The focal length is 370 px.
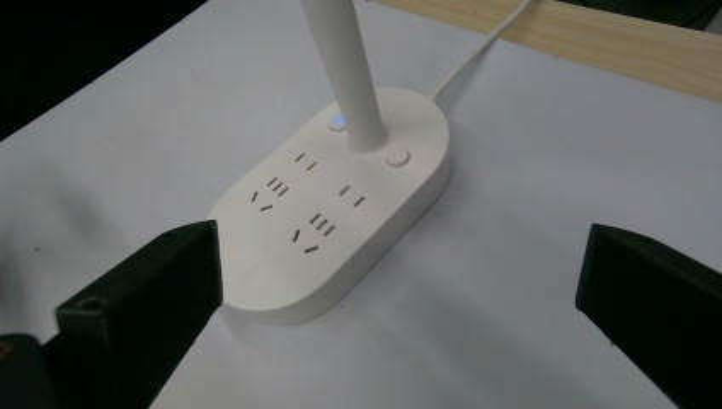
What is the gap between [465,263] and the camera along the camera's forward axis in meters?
0.211

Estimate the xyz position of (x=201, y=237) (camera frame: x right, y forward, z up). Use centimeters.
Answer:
(-3.5, 8.2, -0.7)

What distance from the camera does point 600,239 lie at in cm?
8.3

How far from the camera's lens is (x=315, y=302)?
0.198m

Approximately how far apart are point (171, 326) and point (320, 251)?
0.429ft

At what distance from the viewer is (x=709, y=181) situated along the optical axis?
20.3 cm

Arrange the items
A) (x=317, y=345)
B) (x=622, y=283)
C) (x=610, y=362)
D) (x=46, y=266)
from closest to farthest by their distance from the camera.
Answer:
1. (x=622, y=283)
2. (x=610, y=362)
3. (x=317, y=345)
4. (x=46, y=266)

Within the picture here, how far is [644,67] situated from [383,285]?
24.5 cm

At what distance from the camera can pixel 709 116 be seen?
0.734ft

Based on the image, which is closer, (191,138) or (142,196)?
(142,196)

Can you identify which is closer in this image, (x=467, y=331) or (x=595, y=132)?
(x=467, y=331)

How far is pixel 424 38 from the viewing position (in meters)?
0.329

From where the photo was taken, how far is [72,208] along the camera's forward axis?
0.315 m

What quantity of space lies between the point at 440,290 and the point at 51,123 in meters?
0.446

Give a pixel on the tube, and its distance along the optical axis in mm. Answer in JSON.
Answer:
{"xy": [344, 69], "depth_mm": 182}

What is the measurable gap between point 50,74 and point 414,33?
0.436 m

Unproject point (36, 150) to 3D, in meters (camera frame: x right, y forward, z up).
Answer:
(-0.331, 0.376, 0.055)

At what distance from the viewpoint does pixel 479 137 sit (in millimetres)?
257

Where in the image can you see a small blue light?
(338, 121)
